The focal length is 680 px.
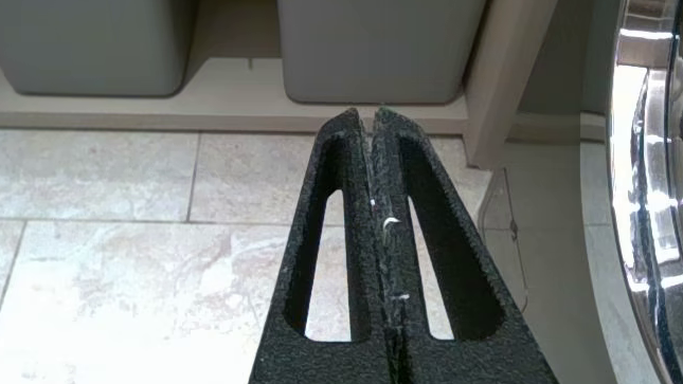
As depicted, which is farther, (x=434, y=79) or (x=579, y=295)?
(x=434, y=79)

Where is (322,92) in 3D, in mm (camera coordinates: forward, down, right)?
(902, -132, -27)

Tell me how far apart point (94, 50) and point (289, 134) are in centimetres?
28.0

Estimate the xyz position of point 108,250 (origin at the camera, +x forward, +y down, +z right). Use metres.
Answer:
(0.831, 0.071, -0.286)

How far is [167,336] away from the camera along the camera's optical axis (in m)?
0.772

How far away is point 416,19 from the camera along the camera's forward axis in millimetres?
797

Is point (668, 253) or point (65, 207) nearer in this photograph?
point (668, 253)

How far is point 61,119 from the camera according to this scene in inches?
36.04

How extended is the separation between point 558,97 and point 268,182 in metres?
0.422

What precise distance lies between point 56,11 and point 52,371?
0.408 m

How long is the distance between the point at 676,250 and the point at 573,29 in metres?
0.234

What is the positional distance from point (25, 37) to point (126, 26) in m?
0.129

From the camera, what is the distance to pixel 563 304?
1.856ft

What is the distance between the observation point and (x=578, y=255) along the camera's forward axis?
1.745 ft

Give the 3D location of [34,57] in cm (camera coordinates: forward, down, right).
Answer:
(84.5, -17.0, -39.0)

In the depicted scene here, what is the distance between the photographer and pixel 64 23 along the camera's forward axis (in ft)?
2.617

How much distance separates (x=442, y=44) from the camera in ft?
2.734

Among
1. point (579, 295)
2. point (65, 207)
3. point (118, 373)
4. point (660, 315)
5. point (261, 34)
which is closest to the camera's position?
point (660, 315)

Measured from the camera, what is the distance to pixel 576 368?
1.767ft

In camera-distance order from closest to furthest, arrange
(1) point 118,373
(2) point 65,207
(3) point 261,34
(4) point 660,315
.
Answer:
(4) point 660,315 < (1) point 118,373 < (2) point 65,207 < (3) point 261,34

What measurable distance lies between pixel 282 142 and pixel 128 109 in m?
0.212

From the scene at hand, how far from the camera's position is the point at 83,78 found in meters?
0.881
